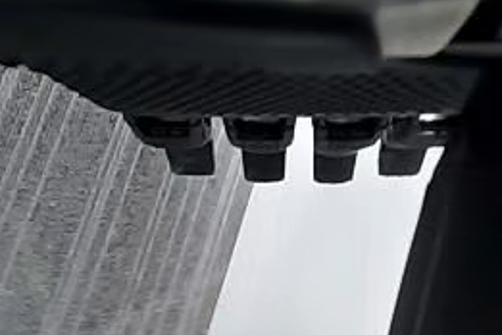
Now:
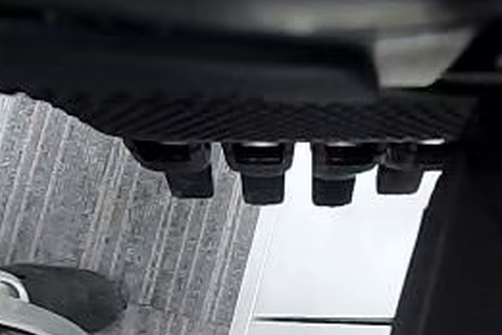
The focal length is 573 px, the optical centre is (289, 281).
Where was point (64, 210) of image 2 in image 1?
out of view
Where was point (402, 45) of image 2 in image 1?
moved
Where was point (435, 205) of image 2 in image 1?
on the gripper
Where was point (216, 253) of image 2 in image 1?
out of view
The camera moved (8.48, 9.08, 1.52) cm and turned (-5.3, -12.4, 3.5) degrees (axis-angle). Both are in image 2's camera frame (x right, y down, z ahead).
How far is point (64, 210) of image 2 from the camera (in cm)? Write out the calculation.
Same point in image 1: out of view, so can't triangulate
Depth ≈ 60.5 cm
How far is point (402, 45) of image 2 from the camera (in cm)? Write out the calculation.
Same point in image 1: it moved, so can't triangulate
Depth ≈ 5.3 cm
